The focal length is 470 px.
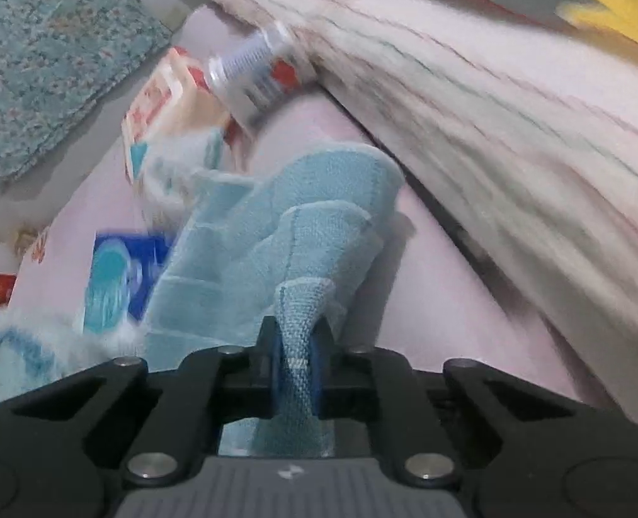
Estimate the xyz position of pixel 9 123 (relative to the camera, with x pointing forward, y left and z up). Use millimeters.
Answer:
(1524, 1247, 529)

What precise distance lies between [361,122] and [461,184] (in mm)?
96

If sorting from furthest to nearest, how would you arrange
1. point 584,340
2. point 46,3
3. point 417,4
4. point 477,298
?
point 46,3, point 417,4, point 477,298, point 584,340

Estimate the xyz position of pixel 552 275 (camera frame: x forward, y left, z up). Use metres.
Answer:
(0.129, -0.070, -0.006)

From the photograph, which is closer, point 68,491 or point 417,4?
point 68,491

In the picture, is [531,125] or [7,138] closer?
[531,125]

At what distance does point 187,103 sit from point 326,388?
0.258 metres

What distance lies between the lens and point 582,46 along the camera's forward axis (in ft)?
0.425

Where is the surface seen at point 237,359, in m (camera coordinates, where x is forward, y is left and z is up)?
(0.095, 0.017, -0.021)

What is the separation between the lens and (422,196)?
0.209m

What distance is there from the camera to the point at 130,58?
5.235 feet

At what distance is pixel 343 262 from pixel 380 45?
0.397 feet

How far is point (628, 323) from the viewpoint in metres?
0.103

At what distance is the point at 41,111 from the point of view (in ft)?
5.120

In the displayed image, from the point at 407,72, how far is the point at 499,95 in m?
0.051

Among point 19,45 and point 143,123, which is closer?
point 143,123

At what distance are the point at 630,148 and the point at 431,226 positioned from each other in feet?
0.307

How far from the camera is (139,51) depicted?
1.590 m

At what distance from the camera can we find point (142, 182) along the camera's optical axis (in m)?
0.303

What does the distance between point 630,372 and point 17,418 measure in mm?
141

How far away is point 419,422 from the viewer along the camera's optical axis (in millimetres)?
70

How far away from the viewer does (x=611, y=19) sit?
12.6cm

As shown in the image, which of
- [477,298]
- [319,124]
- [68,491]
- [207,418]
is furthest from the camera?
[319,124]
